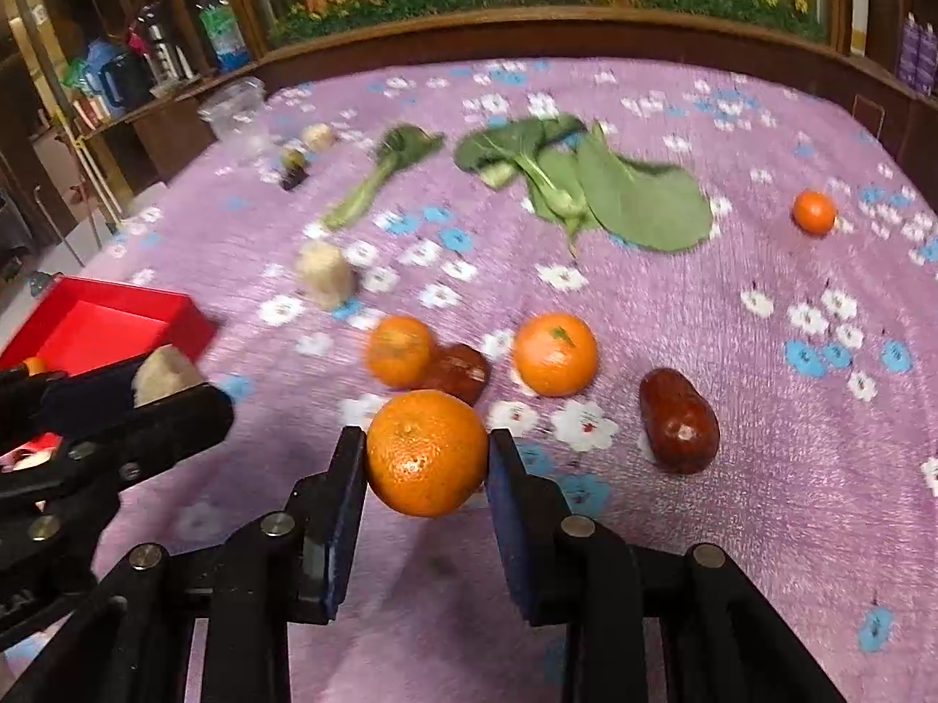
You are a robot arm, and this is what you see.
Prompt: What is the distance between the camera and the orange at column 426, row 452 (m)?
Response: ~0.105 m

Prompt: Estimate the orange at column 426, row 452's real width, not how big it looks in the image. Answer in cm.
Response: ~3.0 cm

